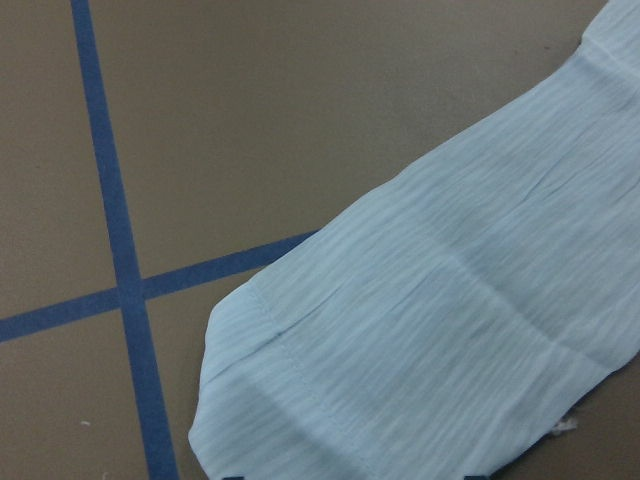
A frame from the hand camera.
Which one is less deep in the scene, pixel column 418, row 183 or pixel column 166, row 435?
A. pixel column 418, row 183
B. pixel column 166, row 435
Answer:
B.
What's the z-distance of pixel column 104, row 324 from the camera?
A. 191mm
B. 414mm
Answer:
A.
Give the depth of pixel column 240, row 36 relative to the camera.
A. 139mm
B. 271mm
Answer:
B.
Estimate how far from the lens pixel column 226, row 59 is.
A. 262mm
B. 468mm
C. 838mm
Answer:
A.
